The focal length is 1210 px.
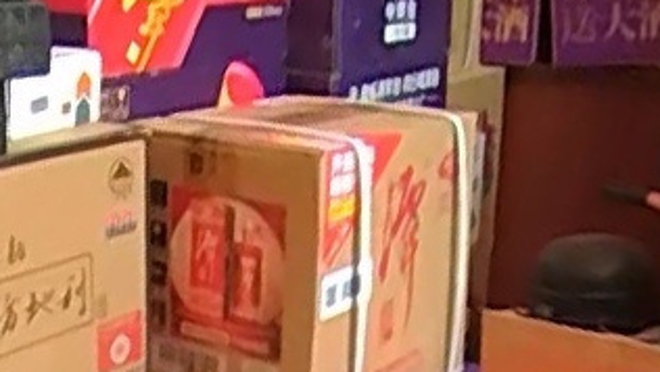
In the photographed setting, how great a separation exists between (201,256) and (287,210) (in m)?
0.102

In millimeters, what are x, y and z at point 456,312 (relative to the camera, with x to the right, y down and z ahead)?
(131, 132, 1273)

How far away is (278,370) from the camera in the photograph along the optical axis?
107.9 cm

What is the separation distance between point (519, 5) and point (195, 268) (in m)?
0.820

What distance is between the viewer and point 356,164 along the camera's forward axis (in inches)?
40.86

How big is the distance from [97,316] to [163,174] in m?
0.152

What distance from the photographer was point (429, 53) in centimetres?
146.3

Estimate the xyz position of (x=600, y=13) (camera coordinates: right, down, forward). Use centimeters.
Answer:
(37.1, -23.7, 173.3)

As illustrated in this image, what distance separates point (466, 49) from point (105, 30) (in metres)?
0.798

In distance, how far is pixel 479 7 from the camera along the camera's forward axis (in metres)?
1.760

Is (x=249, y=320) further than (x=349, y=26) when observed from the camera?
No

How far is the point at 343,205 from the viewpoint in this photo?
1.043 meters

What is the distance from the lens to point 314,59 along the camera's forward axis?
4.326 feet

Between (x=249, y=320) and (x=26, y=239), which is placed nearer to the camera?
(x=26, y=239)

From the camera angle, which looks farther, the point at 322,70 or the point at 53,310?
the point at 322,70

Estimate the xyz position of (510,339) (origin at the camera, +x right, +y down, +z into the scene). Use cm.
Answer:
(18.2, 15.6, 124.7)

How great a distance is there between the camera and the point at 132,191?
102.7 cm

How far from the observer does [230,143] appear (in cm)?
105.1

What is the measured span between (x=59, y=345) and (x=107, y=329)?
0.192ft

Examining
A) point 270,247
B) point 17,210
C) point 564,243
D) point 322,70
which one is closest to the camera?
point 17,210

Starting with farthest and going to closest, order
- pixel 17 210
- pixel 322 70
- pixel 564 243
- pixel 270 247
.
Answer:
pixel 564 243 → pixel 322 70 → pixel 270 247 → pixel 17 210

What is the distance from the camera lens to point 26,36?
2.839 ft

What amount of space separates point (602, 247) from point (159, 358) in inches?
31.00
